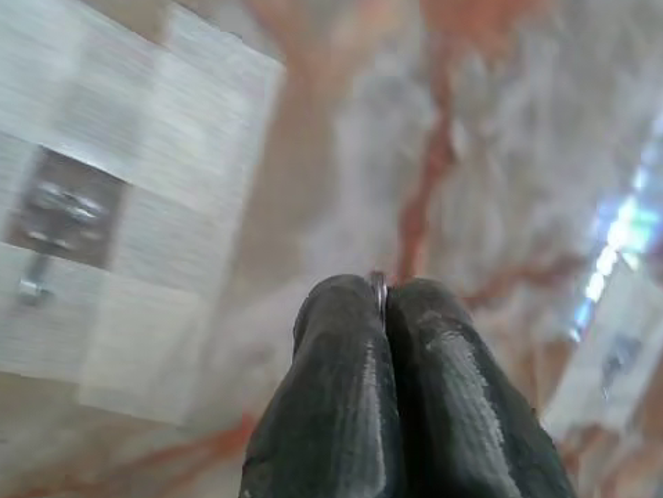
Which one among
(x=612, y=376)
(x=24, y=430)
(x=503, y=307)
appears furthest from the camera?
(x=612, y=376)

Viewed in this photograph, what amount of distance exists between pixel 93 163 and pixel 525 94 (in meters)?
0.149

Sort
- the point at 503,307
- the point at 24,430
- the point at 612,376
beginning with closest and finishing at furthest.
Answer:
1. the point at 24,430
2. the point at 503,307
3. the point at 612,376

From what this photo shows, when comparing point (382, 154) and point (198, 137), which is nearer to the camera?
point (198, 137)

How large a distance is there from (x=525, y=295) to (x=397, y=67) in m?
0.123

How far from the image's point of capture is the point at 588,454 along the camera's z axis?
1.077 feet

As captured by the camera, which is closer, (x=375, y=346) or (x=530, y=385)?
(x=375, y=346)

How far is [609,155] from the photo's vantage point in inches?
9.36

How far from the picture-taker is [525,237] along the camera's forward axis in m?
0.230

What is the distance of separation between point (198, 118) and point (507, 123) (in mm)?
115

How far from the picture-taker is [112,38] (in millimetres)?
130

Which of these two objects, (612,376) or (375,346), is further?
(612,376)

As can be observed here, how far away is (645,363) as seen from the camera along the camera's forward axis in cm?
32.0

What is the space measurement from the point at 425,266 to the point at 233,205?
0.269 feet

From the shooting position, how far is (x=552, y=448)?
0.199 ft

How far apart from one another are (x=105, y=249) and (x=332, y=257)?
71 mm

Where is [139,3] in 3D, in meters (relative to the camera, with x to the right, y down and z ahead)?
(-0.045, -0.057, 0.131)

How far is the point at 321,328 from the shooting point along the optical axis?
2.93 inches

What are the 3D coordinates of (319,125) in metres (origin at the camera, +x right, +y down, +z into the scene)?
(-0.004, -0.036, 0.165)

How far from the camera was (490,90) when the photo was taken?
195 millimetres

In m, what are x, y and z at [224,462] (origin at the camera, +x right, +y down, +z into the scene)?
(-0.036, 0.073, 0.187)

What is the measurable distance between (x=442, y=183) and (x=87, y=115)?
117 millimetres

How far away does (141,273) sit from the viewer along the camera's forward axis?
150 mm
